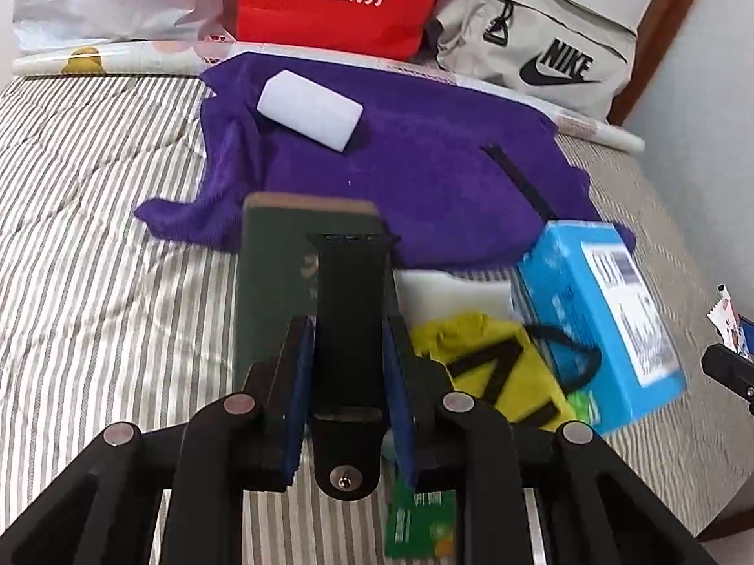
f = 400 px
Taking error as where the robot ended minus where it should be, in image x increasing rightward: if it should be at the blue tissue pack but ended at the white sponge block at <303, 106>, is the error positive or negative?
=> negative
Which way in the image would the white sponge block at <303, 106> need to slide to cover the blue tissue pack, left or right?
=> right
